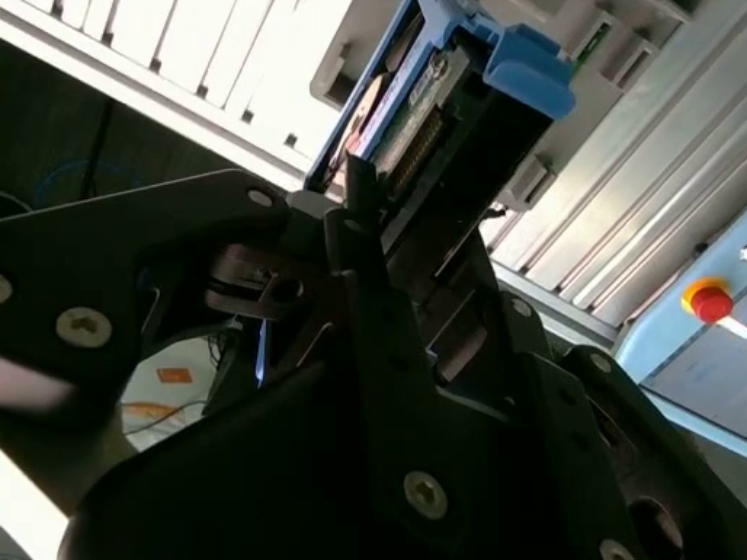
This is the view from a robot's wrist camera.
Considering the location of the disk located at (417, 106), what displacement along the camera's left/right, up/down and forward/back would the red button located at (711, 303) need to reach it? Report lengths in centimeters. A rough figure will do.
Left: 27 cm; up: 7 cm; back: 31 cm.
Check this for me: is the red button narrower than 4 cm?
Yes.
